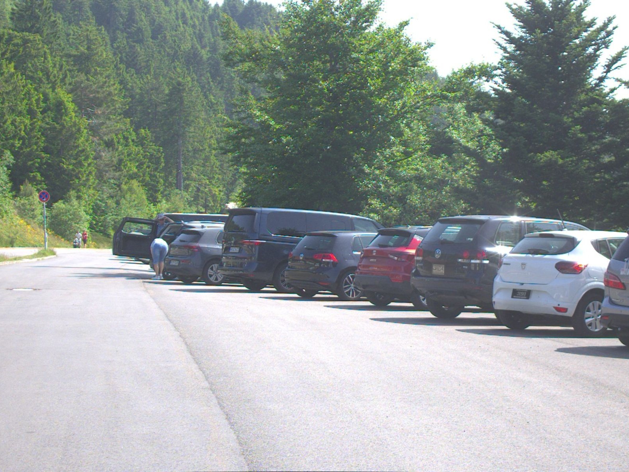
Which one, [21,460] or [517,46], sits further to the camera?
[517,46]

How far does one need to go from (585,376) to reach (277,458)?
5762 millimetres

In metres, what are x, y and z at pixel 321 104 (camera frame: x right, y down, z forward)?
(0.22, -4.04, 41.70)

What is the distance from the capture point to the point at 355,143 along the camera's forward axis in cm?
4044

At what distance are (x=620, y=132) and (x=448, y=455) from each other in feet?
84.5

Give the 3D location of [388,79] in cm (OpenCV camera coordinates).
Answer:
(234, -488, 4235)

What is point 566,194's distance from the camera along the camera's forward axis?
3225cm

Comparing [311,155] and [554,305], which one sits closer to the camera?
[554,305]

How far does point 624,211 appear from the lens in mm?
31598

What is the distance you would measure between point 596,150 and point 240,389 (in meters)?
22.0

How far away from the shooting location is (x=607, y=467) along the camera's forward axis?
8.47 metres

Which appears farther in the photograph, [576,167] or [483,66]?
[483,66]

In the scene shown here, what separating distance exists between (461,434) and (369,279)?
15.4 metres

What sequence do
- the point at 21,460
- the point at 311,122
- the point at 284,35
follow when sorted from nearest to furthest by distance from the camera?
the point at 21,460 → the point at 311,122 → the point at 284,35

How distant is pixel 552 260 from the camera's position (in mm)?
18812

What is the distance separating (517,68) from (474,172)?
3393 millimetres

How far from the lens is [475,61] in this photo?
41.4 m

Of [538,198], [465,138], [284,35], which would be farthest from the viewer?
[284,35]

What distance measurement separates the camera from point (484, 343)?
55.2 ft

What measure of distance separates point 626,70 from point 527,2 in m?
2.98

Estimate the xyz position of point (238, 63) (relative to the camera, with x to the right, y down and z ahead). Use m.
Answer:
(-2.83, -6.39, 50.14)

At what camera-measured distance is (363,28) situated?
41682mm

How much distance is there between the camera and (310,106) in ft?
136
